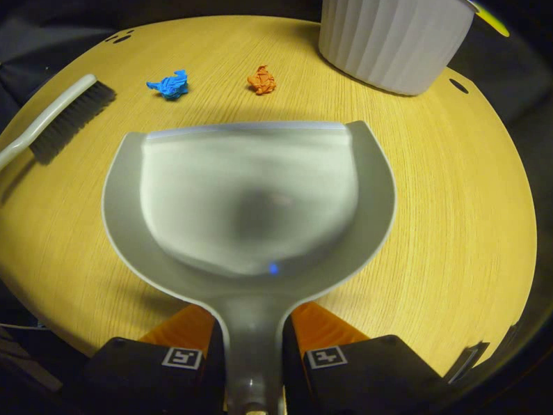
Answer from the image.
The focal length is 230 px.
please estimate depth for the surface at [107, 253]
Around 7.1in.

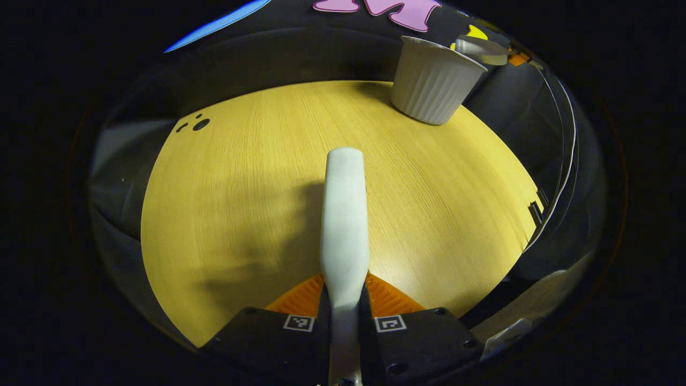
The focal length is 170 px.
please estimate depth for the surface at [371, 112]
Around 13.7in.

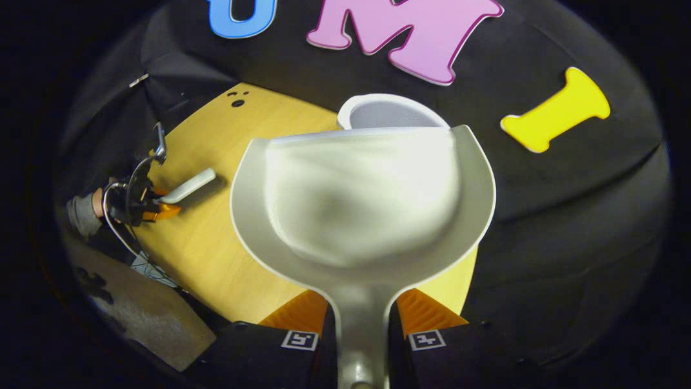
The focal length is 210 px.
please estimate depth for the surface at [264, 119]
Around 23.2in.

